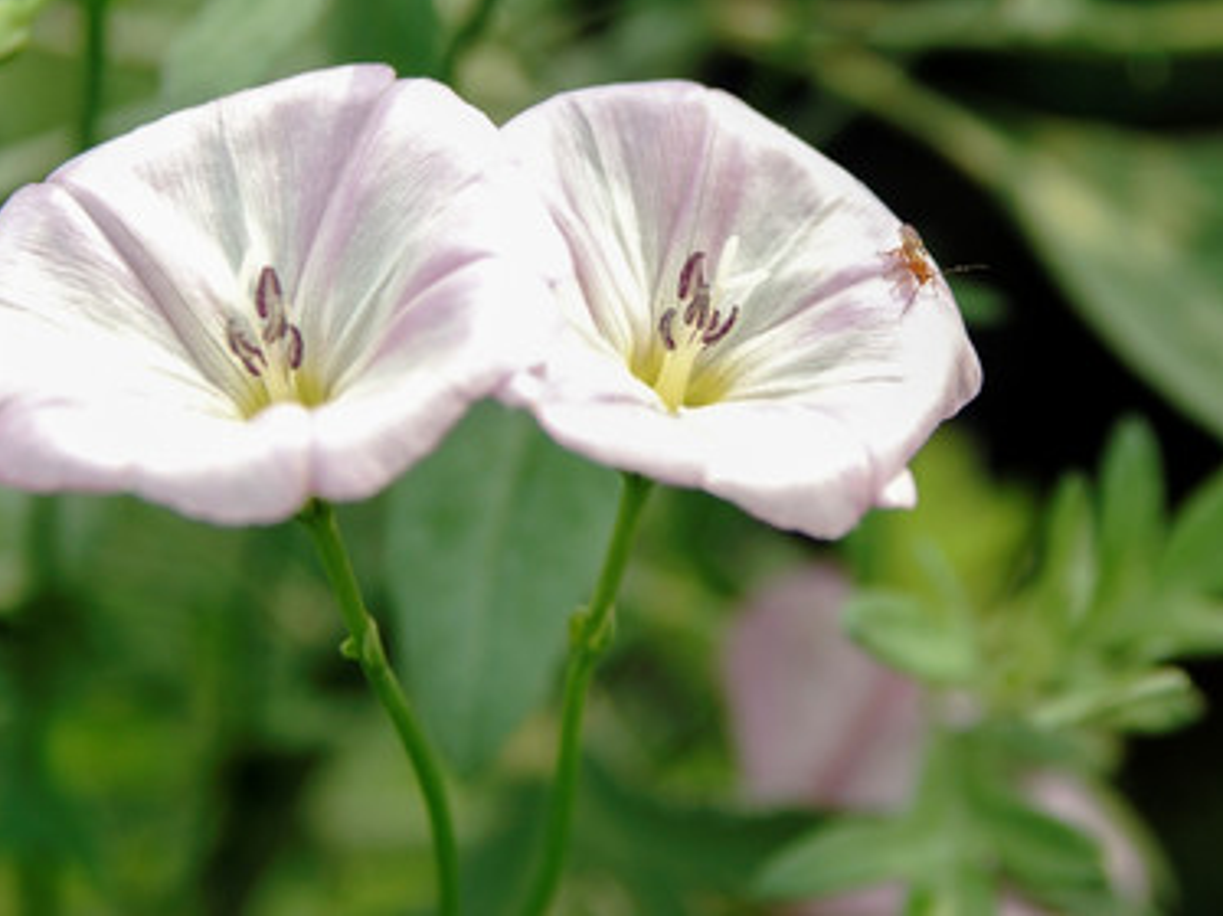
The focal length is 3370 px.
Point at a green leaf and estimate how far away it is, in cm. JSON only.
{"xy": [492, 574], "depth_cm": 15.9}
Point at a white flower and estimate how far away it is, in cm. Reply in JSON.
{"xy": [250, 302], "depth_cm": 13.9}
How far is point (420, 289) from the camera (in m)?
0.133
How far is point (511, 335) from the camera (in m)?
0.128
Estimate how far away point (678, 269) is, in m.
0.143
